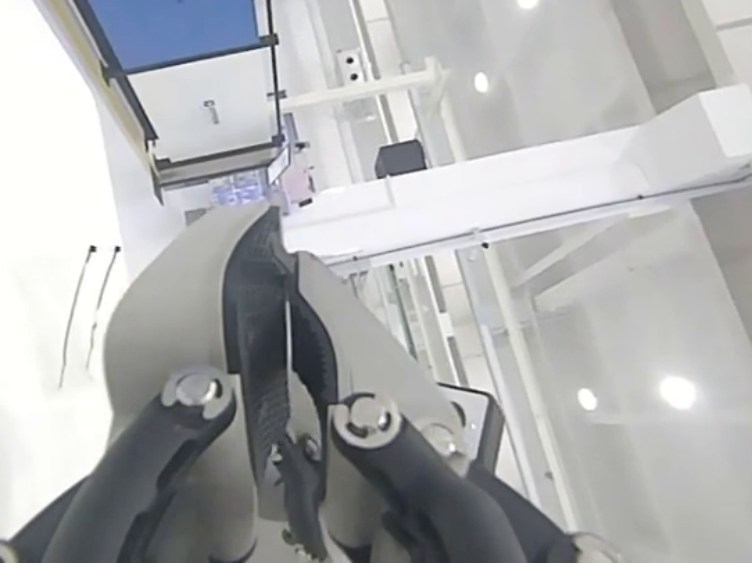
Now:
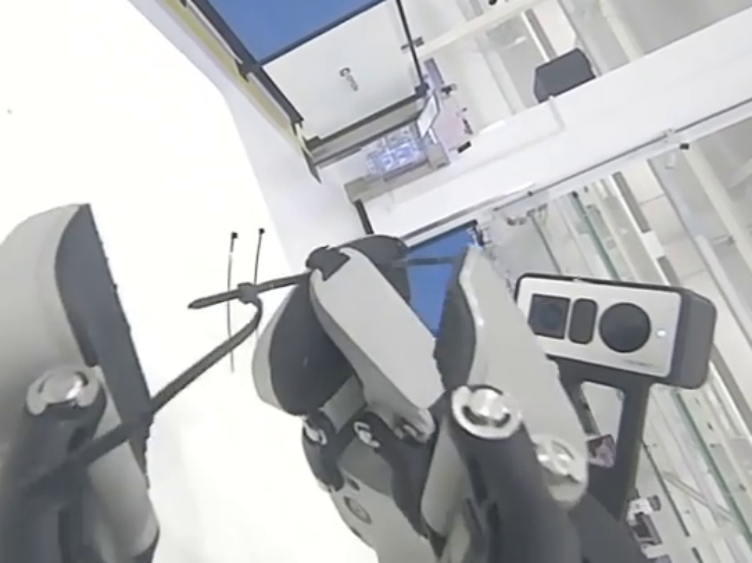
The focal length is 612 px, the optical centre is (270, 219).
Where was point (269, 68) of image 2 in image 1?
[134, 79]
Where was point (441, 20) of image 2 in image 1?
[307, 80]
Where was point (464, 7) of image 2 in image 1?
[328, 75]
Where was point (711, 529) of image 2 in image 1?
out of view
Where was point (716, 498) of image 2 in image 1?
hidden
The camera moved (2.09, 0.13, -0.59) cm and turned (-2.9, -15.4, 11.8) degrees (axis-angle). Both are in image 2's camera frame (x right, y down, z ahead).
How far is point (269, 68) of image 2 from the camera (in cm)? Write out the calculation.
Match in image 1: (134, 79)
Lens distortion: small
Corrected for the turn = (134, 79) rotated by (2.9, 15.4, -11.8) degrees = (271, 64)
Parallax in y = 64 - 68 = -4 px, too small to triangulate
Depth: about 276.3 cm
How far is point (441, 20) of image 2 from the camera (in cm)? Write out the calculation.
Match in image 1: (307, 80)
Lens distortion: small
Corrected for the turn = (307, 80) rotated by (2.9, 15.4, -11.8) degrees = (444, 17)
Parallax in x = 444 - 441 = 3 px, too small to triangulate
Depth: about 424.1 cm
